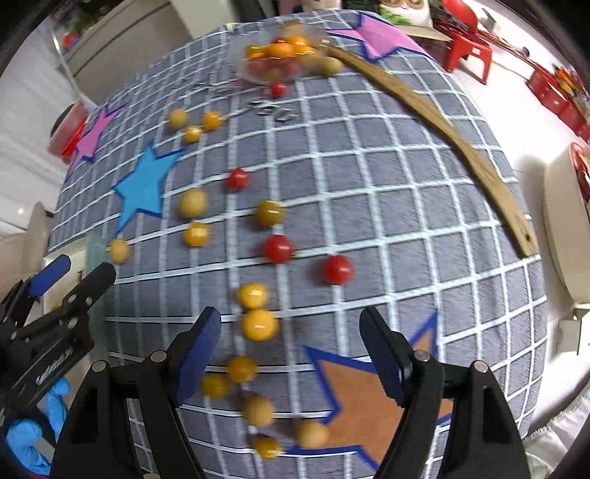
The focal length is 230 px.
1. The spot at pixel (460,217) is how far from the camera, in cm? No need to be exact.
15 centimetres
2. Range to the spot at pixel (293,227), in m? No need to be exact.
0.18 metres
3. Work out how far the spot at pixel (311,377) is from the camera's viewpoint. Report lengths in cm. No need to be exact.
15 centimetres
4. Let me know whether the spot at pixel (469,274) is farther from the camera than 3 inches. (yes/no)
yes
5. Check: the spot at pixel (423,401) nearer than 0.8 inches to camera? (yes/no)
no
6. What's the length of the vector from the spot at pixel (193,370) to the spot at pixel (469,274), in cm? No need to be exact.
20 centimetres
